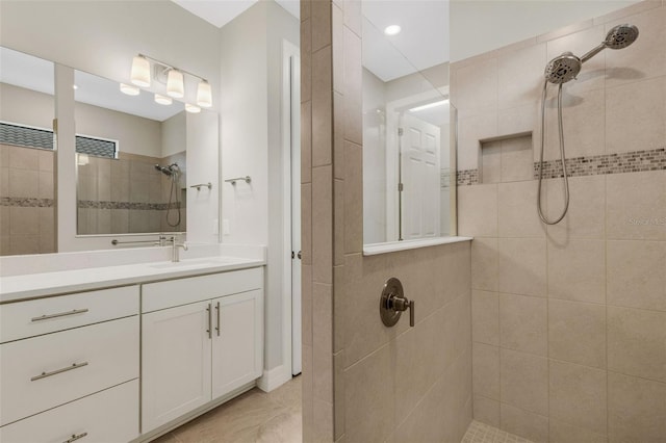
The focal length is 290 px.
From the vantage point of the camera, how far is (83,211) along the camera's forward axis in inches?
68.8

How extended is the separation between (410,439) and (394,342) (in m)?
0.42

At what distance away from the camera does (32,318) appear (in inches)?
44.8

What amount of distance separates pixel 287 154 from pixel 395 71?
1020 millimetres

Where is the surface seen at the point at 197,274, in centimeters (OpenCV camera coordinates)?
(-79, 30, 168)

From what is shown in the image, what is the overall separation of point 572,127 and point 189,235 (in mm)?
2558

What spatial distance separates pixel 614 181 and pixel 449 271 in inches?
35.0

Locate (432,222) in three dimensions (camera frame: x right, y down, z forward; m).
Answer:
(0.56, 0.00, 1.63)

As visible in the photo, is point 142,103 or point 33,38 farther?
point 142,103

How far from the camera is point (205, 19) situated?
233 centimetres

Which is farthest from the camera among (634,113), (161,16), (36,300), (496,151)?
(161,16)

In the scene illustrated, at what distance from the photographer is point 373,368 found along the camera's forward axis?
884 millimetres

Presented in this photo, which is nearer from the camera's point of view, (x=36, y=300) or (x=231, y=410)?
(x=36, y=300)

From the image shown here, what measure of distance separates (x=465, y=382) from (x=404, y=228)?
1.01 metres

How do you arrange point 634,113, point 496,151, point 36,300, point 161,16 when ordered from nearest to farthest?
point 36,300, point 634,113, point 496,151, point 161,16

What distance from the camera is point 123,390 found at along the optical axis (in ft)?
4.50

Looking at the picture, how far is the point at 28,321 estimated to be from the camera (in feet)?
3.70

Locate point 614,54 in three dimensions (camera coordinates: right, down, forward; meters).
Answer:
(1.34, -0.80, 1.39)

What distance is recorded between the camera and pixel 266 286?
2.11m

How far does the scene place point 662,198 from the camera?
51.3 inches

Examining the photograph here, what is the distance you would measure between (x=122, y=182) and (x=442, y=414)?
91.3 inches

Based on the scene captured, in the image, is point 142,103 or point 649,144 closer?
point 649,144

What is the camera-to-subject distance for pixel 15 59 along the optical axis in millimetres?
1521
